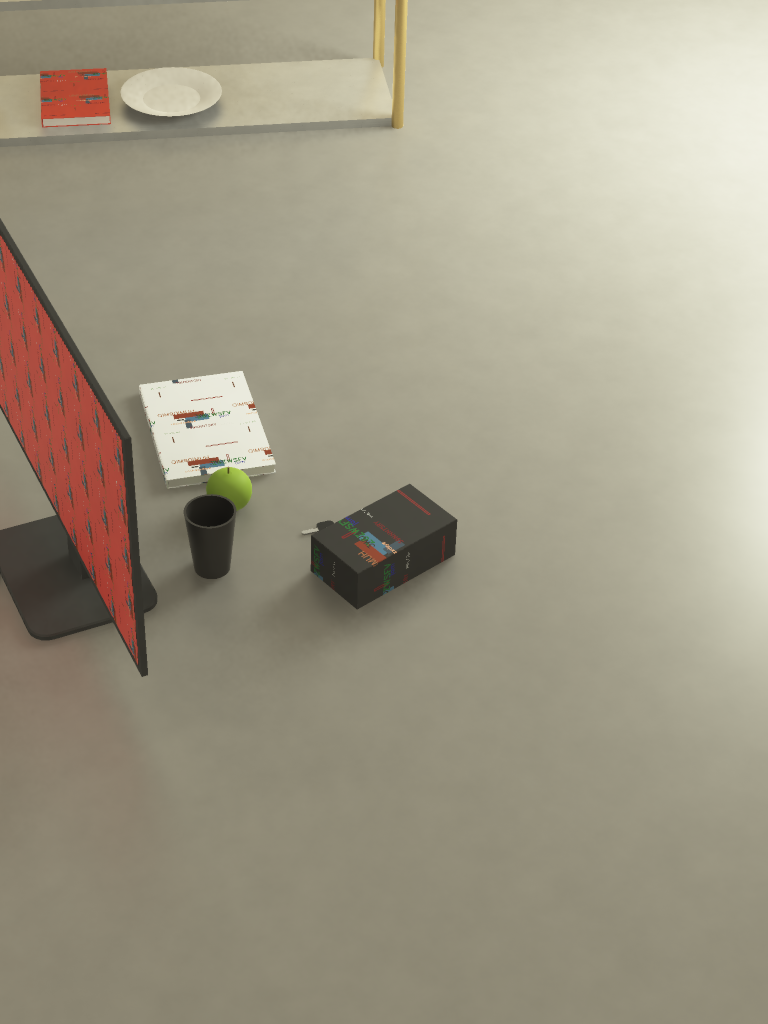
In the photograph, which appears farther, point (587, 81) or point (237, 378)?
point (587, 81)

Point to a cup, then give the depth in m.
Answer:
(210, 534), 2.514 m

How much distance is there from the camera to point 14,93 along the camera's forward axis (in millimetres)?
3502

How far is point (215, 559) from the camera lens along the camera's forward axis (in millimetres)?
2549

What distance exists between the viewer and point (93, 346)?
9.707 ft

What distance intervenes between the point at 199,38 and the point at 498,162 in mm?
688

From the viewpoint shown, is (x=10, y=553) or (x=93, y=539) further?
(x=10, y=553)

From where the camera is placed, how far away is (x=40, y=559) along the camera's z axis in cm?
258.0

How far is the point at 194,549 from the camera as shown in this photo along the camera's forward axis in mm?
2546

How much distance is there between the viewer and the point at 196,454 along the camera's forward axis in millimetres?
2745

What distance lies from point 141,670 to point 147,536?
13.73 inches

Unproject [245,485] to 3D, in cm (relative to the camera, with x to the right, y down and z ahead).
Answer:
(-18.4, -3.5, 265.0)

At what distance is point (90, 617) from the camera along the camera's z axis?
2500 millimetres

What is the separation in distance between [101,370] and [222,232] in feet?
1.34

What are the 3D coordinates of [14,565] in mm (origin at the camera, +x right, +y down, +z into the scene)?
(-477, 69, 2570)

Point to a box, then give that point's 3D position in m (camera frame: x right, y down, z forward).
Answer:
(383, 545), at (-0.001, 0.043, 2.539)

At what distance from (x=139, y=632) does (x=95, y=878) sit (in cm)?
28.3

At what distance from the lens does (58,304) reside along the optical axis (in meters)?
3.04
